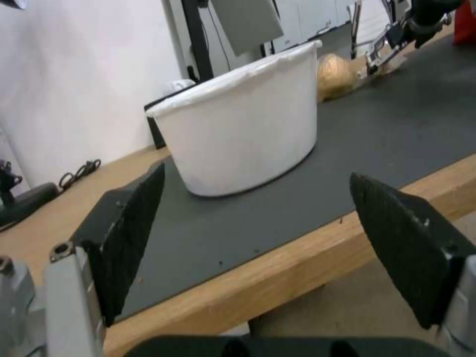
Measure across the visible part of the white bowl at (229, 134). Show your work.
Actual span ≈ 17.2 cm
Edges: (173, 158), (316, 98)
Apparent span = √((316 − 173)² + (158 − 98)²) = 155 px
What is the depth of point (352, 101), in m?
0.41
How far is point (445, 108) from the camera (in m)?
0.27
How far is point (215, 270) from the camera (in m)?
0.18
